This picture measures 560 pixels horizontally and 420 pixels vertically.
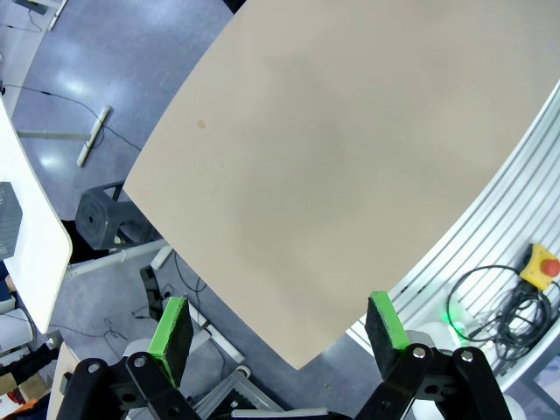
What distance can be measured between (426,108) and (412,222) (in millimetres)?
201

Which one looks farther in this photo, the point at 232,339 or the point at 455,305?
the point at 232,339

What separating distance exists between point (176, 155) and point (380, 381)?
1523mm

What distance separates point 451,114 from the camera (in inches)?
18.69

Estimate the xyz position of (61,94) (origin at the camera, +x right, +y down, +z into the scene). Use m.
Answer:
(-1.806, -1.008, 2.061)

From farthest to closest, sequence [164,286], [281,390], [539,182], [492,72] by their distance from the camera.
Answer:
[164,286] → [281,390] → [539,182] → [492,72]

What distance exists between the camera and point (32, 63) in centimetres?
223.0

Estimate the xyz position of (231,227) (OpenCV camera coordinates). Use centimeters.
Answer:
(-9.7, 2.1, 63.6)

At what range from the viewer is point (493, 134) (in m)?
0.45

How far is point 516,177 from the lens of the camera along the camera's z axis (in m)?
0.56

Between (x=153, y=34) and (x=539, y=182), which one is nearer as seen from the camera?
(x=539, y=182)

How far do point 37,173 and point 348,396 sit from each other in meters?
3.02

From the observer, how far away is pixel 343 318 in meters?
0.58

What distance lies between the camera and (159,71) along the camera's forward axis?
1699 millimetres

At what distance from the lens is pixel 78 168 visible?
203.1cm

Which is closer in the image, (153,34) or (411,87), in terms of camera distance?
(411,87)

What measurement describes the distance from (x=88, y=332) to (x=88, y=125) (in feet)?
5.51

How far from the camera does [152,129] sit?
5.749 ft

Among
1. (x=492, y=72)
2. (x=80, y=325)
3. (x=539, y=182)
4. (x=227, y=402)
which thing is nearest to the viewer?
(x=492, y=72)

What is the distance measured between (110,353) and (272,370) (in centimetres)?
143.2

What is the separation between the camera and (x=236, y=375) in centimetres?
164.2

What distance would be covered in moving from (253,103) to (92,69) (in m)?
2.08

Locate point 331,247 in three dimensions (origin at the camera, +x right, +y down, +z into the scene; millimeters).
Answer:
(94, 56, 574)
